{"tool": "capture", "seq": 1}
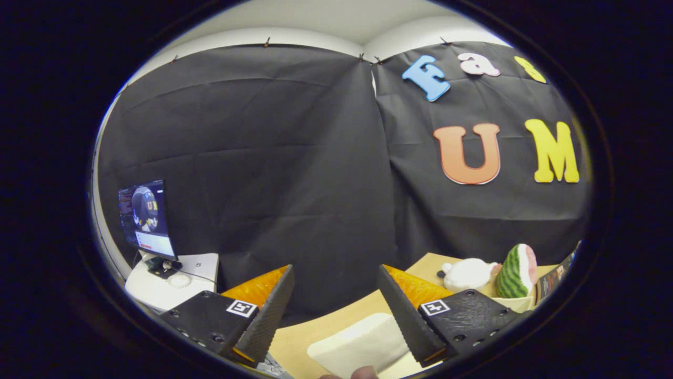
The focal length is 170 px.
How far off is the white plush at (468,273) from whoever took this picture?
30.9 cm

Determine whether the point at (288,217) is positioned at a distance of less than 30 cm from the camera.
no

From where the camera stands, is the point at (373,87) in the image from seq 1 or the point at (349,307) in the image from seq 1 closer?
the point at (349,307) in the image from seq 1

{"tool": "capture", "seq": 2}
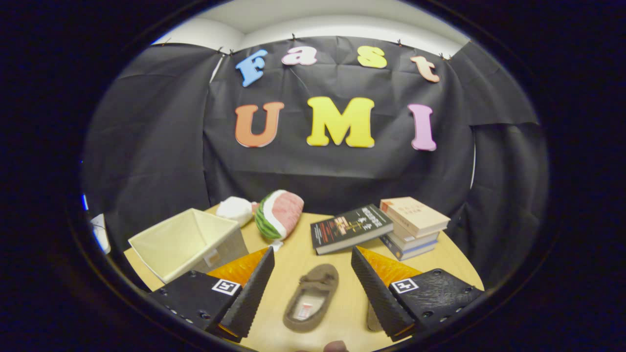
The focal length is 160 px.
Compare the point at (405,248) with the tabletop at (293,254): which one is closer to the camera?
the point at (405,248)

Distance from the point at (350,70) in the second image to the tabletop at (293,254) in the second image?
107.2 cm

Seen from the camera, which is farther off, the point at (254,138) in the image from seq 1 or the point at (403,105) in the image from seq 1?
the point at (403,105) in the image from seq 1

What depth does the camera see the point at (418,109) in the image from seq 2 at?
66.4 cm

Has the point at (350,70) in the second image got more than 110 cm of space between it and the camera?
no

